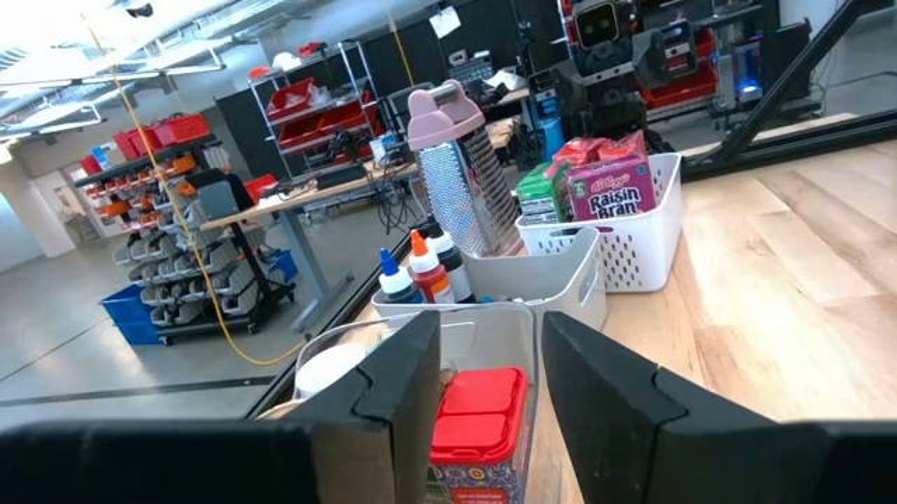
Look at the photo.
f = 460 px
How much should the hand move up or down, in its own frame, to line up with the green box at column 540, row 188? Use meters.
down 0.036 m
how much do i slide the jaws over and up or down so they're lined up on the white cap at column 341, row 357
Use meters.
left 0.080 m, down 0.100 m
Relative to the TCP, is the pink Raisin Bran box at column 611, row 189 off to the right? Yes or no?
yes
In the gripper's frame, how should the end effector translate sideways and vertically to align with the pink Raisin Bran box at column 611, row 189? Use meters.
right 0.142 m, down 0.033 m
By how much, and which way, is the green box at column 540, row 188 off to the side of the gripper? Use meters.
right 0.076 m
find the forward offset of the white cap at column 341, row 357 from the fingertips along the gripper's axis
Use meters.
about 0.146 m
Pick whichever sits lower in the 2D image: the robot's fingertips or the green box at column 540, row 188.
the robot's fingertips
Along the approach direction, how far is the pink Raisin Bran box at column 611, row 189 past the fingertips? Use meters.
about 0.335 m
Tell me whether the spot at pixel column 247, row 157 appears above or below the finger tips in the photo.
above
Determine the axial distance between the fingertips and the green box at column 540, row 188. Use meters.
about 0.353 m
